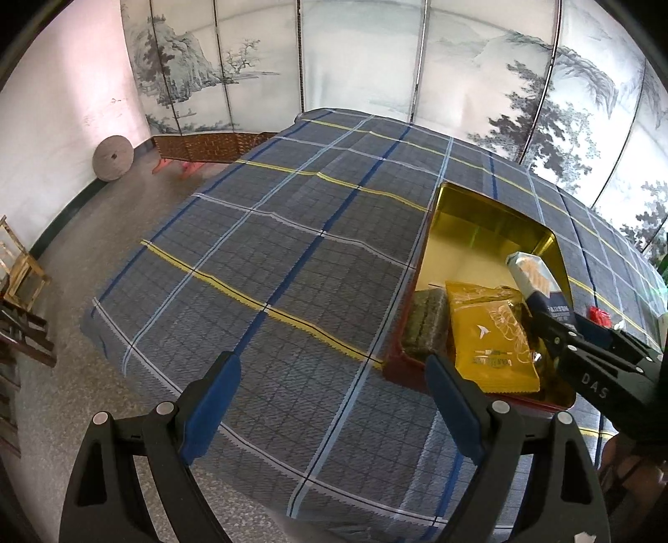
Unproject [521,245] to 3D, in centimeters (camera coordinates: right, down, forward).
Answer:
(26.0, -5.3, 28.3)

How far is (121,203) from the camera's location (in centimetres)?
144.2

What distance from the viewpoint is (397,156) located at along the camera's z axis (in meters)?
0.409

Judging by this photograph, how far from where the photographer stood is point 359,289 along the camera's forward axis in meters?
0.242

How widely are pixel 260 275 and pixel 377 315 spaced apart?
0.122 meters

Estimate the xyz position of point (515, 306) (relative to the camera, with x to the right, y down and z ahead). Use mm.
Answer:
(144, 18, 165)

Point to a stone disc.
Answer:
(112, 157)

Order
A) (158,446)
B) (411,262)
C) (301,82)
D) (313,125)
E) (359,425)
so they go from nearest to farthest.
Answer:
(158,446) < (359,425) < (411,262) < (313,125) < (301,82)

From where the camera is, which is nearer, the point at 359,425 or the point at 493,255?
the point at 359,425

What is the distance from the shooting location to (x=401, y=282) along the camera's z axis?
0.249m

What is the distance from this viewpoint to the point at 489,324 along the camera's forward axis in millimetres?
159

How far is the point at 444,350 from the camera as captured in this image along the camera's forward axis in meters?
0.166

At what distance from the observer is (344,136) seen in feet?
1.494

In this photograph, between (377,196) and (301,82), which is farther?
(301,82)

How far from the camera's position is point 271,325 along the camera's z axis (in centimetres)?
21.9

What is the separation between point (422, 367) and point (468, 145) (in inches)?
22.40

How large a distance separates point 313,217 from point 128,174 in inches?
102.72

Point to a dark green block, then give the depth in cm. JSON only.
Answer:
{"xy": [426, 321], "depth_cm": 18.0}

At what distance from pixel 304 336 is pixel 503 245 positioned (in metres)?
0.279
